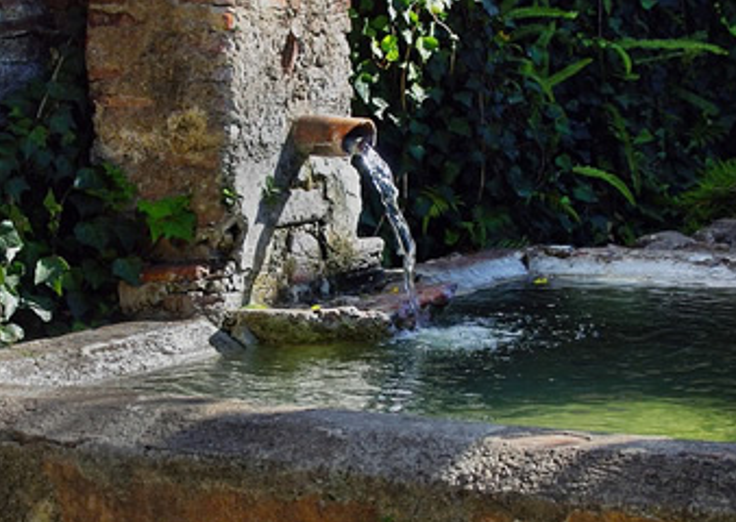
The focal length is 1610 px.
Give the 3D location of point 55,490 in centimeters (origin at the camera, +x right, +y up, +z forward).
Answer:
(-60, -44, 309)

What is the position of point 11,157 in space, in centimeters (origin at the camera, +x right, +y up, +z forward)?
(-96, 28, 432)

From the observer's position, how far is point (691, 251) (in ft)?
18.6

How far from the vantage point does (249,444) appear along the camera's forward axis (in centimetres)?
288

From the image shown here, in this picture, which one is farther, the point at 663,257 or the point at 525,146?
the point at 525,146

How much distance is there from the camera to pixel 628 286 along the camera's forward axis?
5391mm

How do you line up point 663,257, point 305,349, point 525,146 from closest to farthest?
point 305,349 → point 663,257 → point 525,146

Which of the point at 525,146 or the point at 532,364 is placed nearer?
the point at 532,364

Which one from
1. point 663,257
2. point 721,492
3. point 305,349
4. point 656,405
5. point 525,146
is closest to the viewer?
point 721,492

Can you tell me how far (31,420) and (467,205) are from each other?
3671mm

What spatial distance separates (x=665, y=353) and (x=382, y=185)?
3.67 feet

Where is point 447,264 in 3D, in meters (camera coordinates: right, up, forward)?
(0.27, -0.01, 5.47)

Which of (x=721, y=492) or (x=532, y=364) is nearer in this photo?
(x=721, y=492)

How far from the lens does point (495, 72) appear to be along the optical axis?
6708mm

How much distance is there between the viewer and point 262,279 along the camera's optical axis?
4.69 meters

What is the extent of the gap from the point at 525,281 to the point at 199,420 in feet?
8.63

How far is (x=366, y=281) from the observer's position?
514 cm

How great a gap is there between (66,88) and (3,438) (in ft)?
5.47

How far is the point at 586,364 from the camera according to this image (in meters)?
4.12

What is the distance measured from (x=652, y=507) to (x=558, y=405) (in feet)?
3.77

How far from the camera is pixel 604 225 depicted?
723cm

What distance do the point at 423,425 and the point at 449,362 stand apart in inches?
50.7

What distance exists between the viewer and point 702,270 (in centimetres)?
549
